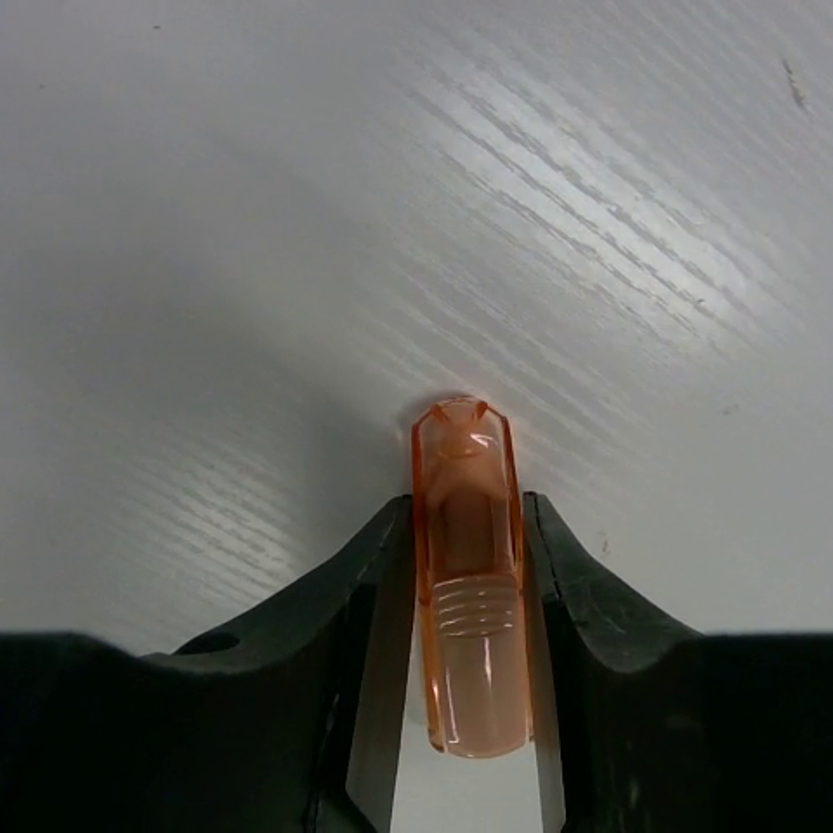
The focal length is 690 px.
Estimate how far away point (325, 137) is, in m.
0.129
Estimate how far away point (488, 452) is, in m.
0.141
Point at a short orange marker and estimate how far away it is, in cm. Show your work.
Position in the image: (465, 590)
Endpoints: (463, 397), (479, 756)
Size in the image = √((479 - 463)² + (756 - 397)²) = 359 px
True size ≈ 8.0 cm
Distance = focal length × true size / size in the image = 690 × 8.0 / 359 = 15.4 cm
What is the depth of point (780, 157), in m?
0.149
